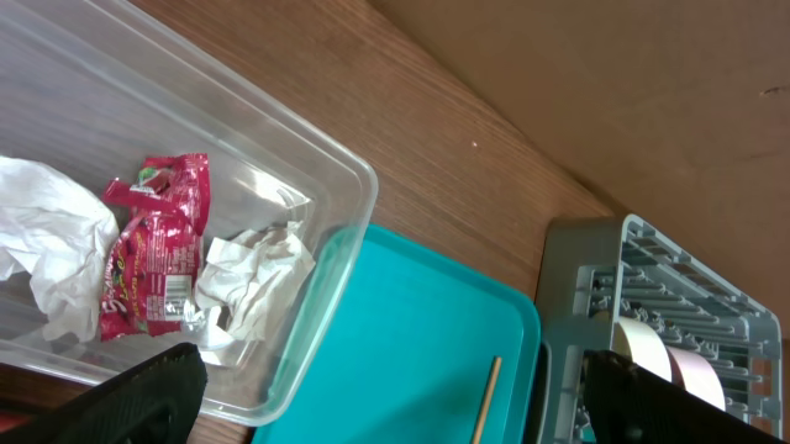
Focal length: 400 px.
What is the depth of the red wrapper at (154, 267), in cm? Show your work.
True span ≈ 12.4 cm
Endpoints: (152, 335), (158, 158)
Span in the image = √((158 - 152)² + (335 - 158)²) = 177 px
Depth = focal length · true span / span in the image = 400 · 12.4 / 177 = 28.0 cm
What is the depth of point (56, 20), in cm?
27.8
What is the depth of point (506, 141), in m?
0.527
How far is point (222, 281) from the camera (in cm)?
29.3
